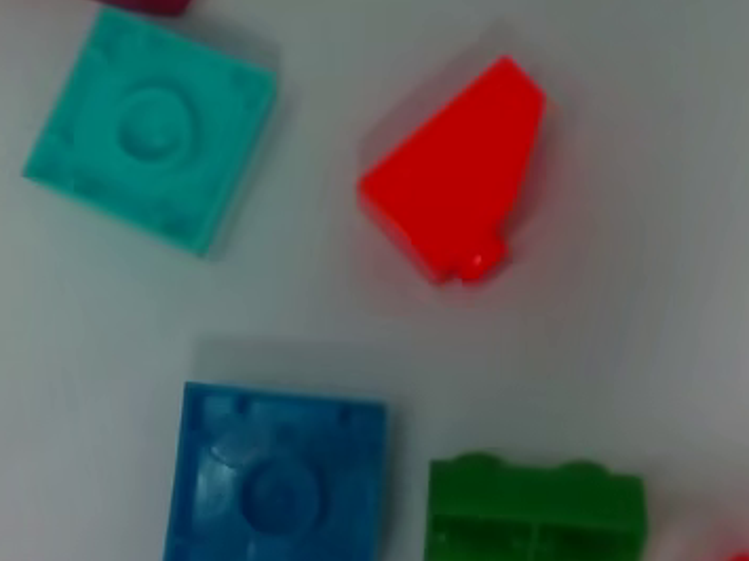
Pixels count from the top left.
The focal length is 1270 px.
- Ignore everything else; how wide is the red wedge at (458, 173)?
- About 0.8 in
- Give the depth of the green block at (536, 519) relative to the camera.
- About 7.3 in
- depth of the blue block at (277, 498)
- About 7.6 in
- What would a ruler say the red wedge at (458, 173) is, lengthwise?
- About 1.2 in
